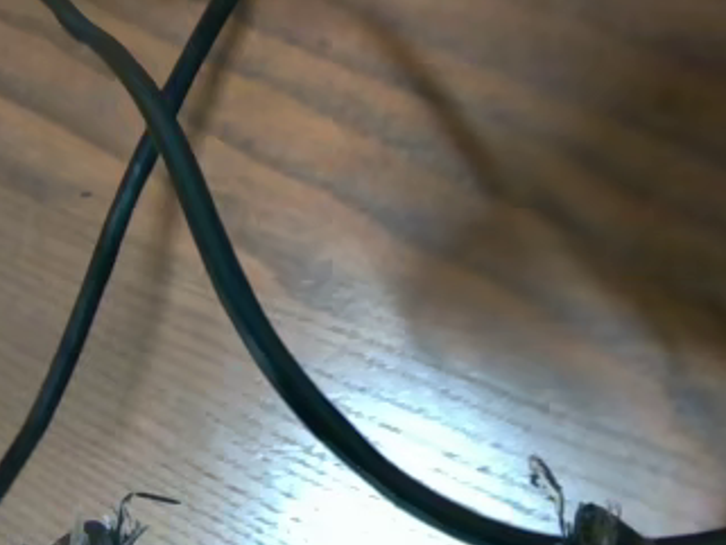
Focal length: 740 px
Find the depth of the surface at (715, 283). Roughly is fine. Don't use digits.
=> thirteen centimetres
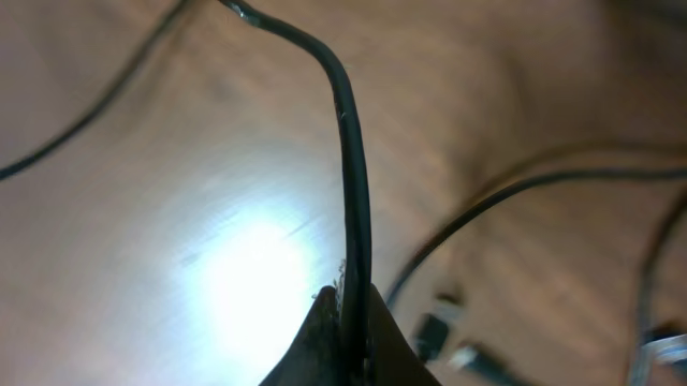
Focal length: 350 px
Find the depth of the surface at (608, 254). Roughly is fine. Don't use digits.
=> seventeen centimetres
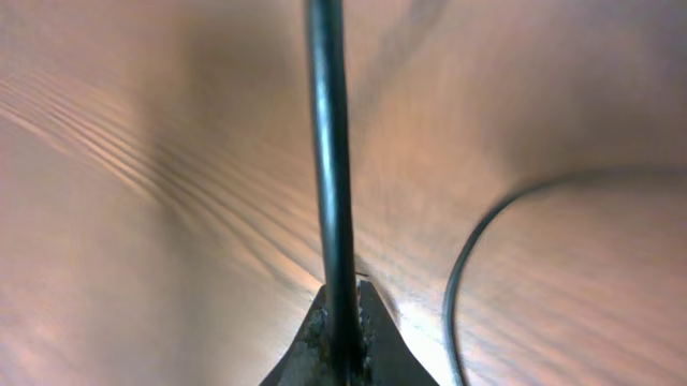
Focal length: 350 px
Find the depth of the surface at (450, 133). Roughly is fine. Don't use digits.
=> twenty-three centimetres
